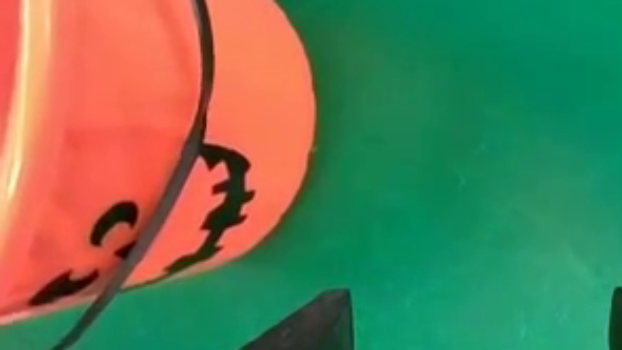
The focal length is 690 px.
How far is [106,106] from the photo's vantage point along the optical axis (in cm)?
16.2

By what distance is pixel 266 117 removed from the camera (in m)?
0.222

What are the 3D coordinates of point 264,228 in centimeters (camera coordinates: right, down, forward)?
(-1.5, 1.9, 24.8)

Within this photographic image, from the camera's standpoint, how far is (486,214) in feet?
0.730

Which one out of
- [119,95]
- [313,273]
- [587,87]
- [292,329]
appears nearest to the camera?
[292,329]

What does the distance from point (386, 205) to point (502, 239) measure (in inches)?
1.84

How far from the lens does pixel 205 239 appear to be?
22.3 centimetres

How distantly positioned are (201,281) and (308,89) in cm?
10.4

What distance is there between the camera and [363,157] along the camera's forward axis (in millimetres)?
255

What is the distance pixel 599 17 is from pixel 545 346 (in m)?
0.105

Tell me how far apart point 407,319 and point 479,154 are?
63mm

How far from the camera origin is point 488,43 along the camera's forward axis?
22.7 centimetres

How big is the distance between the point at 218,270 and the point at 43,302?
0.112 m

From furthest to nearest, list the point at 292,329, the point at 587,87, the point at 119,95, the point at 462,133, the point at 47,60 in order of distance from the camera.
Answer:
the point at 462,133
the point at 587,87
the point at 119,95
the point at 47,60
the point at 292,329

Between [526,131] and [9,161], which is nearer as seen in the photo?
[9,161]

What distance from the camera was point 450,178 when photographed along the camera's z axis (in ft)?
0.760

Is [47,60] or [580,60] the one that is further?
[580,60]

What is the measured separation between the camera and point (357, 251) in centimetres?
25.4

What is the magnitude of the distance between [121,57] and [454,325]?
13.4cm

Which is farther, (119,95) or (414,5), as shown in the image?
(414,5)

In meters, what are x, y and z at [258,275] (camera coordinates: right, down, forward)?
(-0.020, 0.041, 0.283)

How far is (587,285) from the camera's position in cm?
19.9

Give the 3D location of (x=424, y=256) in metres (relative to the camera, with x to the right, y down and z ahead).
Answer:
(0.040, 0.028, 0.236)
